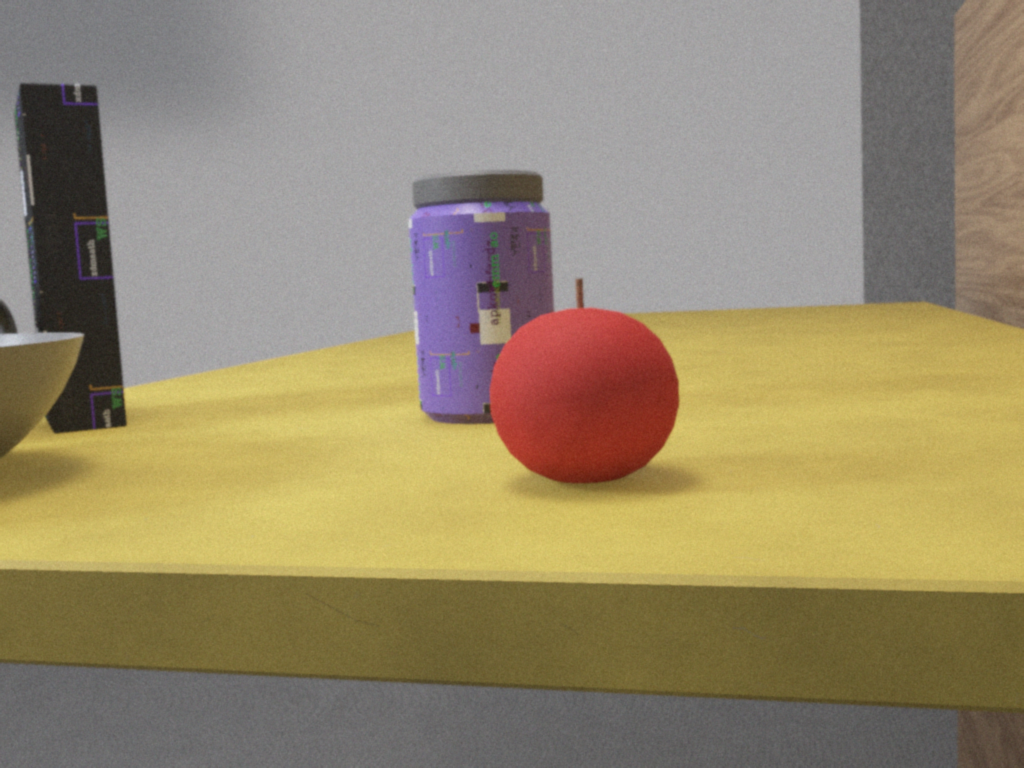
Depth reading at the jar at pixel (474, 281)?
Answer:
Estimated at 50 cm.
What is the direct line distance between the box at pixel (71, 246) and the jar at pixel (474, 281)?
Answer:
Estimated: 22 cm.
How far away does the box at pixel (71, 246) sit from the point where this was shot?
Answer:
Its depth is about 55 cm.
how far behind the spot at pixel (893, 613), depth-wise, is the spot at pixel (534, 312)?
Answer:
27 cm more distance.
